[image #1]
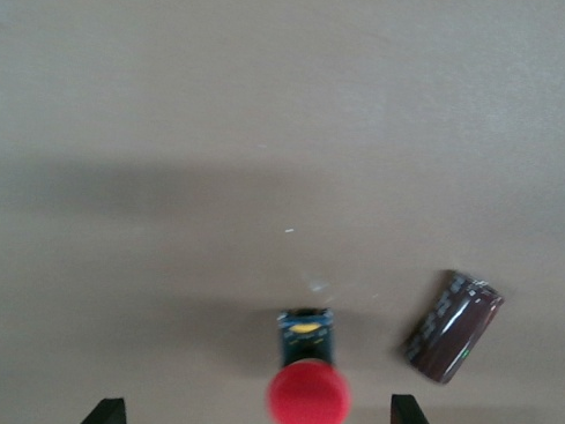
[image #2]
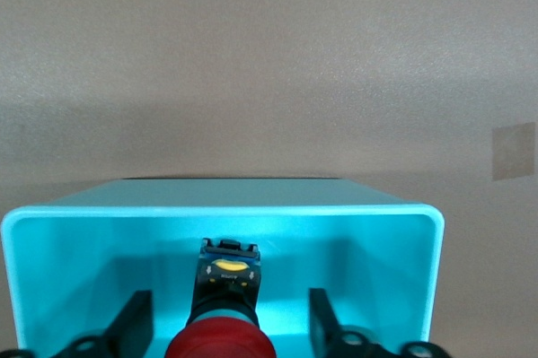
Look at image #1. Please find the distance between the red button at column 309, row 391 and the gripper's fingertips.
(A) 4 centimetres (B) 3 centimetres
(A) 4 centimetres
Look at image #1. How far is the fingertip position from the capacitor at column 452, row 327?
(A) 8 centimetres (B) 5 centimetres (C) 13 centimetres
(C) 13 centimetres
